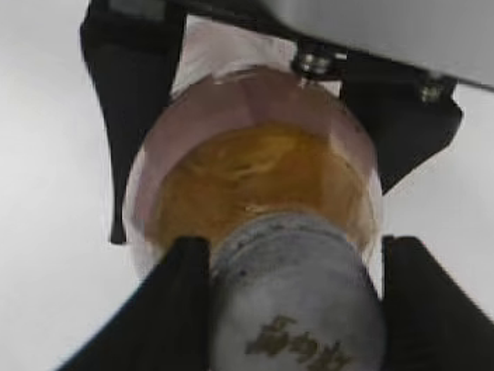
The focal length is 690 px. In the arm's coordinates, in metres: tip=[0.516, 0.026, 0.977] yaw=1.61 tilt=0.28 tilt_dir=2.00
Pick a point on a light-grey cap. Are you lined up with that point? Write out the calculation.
Light-grey cap: at (295, 336)
Spot straight below the gripper: (298, 292)
Error right in the picture ≈ -0.004 m
Error up in the picture ≈ 0.001 m
Picture right, in the arm's axes = (cos(yaw), sin(yaw)) = (cos(1.61), sin(1.61)) = (-0.039, 0.999)
Picture up, in the arm's axes = (-sin(yaw), cos(yaw)) = (-0.999, -0.039)
Move = error right × picture right + error up × picture up = -0.004 × (-0.039, 0.999) + 0.001 × (-0.999, -0.039) = (-0.001, -0.004) m
Goal = tip + move = (0.516, 0.026) + (-0.001, -0.004) = (0.515, 0.022) m
Length of the move = √((-0.001)² + (-0.004)²) = 0.004 m
Lined up (within 0.02 m)? 0.004 < 0.02, so yes
